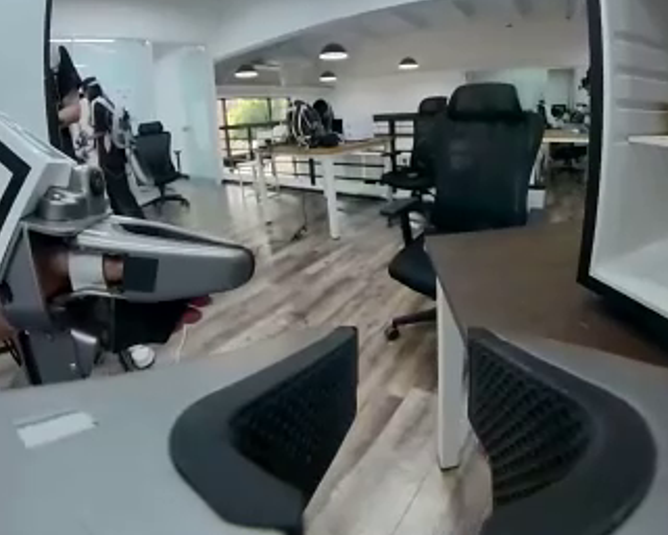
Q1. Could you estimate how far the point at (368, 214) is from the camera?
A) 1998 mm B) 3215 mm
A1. B) 3215 mm

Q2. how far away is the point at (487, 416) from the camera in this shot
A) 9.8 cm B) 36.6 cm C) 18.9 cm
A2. A) 9.8 cm

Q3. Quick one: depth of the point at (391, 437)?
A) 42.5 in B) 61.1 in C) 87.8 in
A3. A) 42.5 in

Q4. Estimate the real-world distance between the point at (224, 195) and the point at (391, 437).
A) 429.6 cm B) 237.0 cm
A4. A) 429.6 cm

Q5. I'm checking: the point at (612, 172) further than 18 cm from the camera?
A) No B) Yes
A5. B) Yes

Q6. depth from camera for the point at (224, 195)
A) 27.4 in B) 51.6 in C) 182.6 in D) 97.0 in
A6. C) 182.6 in

